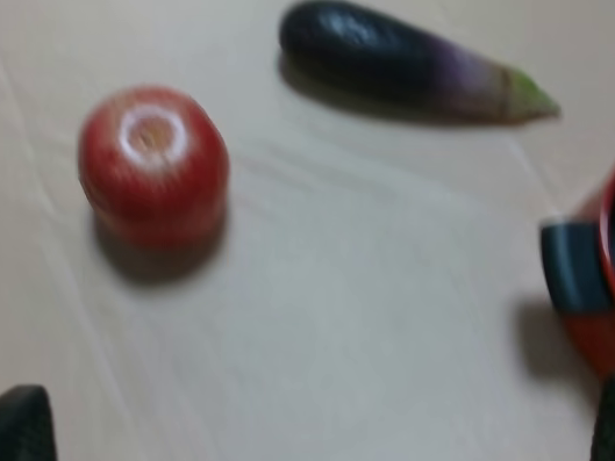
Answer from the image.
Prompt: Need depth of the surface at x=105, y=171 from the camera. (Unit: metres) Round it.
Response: 0.32 m.

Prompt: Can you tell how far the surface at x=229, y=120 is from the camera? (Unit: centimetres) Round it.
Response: 41 cm.

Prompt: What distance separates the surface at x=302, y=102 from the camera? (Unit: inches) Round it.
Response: 17 in.

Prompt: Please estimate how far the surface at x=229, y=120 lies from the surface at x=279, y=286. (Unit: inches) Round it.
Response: 4 in.

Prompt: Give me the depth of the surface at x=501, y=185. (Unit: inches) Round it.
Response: 16 in.

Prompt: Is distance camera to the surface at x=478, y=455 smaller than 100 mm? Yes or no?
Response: No.

